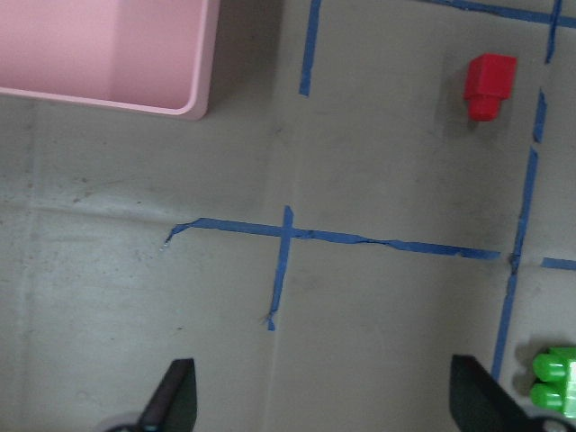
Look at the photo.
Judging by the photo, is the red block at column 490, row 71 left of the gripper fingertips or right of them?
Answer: right
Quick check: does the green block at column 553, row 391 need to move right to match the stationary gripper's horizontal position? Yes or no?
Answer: no
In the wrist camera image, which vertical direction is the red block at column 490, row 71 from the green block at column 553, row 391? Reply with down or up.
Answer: up
